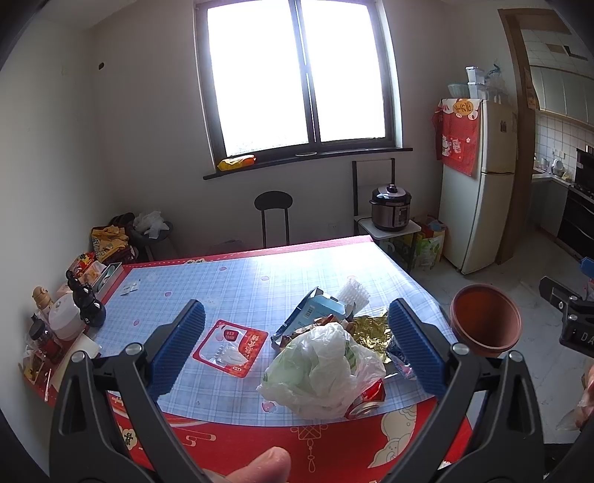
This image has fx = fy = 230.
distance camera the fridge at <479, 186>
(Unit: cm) roughly 117.1 cm
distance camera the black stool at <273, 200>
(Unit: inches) roughly 54.8 in
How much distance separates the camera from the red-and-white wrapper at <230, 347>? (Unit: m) roughly 0.436 m
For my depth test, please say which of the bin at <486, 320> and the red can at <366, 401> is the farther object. the bin
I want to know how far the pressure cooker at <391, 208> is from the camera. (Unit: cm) roughly 135.0 cm
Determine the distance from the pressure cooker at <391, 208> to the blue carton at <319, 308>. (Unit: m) roughly 1.078 m
